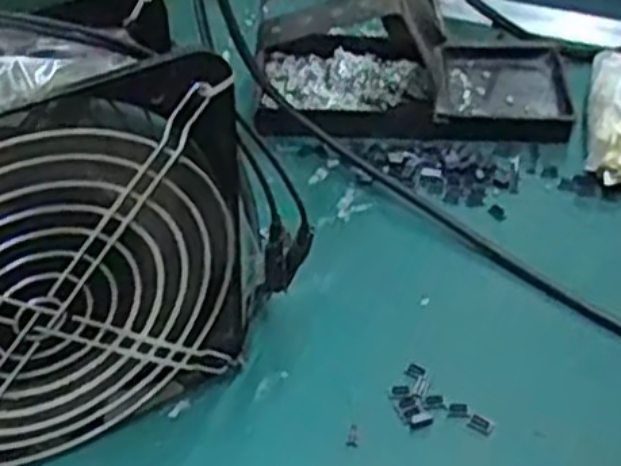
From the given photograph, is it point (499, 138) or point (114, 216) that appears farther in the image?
point (499, 138)

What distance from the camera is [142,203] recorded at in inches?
11.36

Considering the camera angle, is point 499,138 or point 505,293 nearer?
point 505,293

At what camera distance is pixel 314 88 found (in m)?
0.494

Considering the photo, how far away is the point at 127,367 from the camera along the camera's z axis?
1.075 ft

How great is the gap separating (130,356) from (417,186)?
0.595ft

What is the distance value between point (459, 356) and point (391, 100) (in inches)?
6.69

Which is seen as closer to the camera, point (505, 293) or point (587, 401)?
point (587, 401)

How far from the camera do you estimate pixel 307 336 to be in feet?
1.273

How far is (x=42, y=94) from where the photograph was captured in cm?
25.0

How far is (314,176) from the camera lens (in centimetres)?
46.2

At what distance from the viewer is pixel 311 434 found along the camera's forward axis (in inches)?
13.82

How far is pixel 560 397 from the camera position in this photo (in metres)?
0.365

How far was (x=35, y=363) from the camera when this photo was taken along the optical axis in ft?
0.997

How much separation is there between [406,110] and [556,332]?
0.490ft

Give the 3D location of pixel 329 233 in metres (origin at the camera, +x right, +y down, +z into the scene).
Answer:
(0.008, 0.000, 0.431)

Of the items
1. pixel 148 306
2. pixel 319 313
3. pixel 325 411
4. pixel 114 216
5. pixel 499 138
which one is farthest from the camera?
pixel 499 138

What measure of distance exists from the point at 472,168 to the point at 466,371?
0.126 meters

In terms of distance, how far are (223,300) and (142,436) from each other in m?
0.061

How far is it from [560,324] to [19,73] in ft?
0.806

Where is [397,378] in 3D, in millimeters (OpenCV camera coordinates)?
(34, 57, 370)

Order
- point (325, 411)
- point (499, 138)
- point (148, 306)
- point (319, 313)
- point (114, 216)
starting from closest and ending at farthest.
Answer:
1. point (114, 216)
2. point (148, 306)
3. point (325, 411)
4. point (319, 313)
5. point (499, 138)

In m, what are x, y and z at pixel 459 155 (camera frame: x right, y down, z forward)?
(0.072, -0.038, 0.466)
